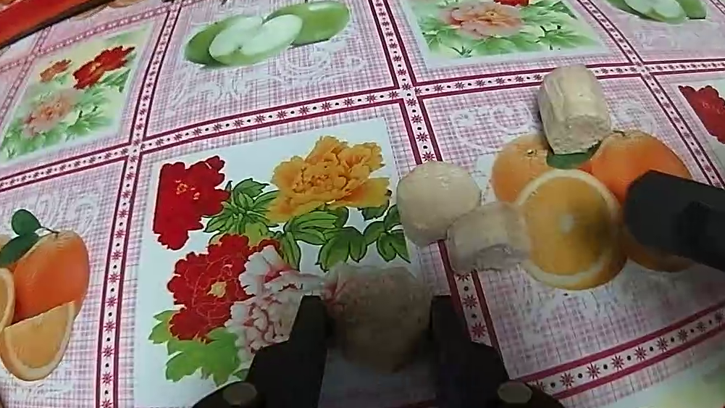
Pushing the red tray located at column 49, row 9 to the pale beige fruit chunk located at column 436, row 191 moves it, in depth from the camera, closer
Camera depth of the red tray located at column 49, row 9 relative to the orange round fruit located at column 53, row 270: farther.
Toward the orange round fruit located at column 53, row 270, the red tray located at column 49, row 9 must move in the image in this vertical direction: down.
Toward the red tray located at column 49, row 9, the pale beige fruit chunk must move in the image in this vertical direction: up.
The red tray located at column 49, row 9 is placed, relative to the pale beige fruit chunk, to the left in this shot.
